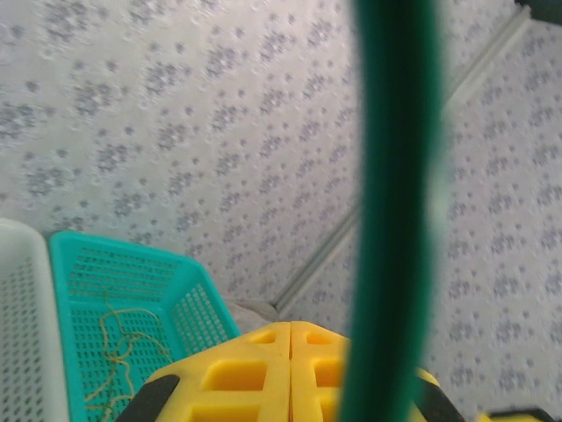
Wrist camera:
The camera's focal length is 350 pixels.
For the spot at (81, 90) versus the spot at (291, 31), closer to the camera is the spot at (81, 90).
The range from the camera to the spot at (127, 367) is 48cm.
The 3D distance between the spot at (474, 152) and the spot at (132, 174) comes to 72cm.
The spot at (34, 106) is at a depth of 39cm.
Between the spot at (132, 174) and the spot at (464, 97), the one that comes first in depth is the spot at (132, 174).
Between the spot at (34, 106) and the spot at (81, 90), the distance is 5cm.
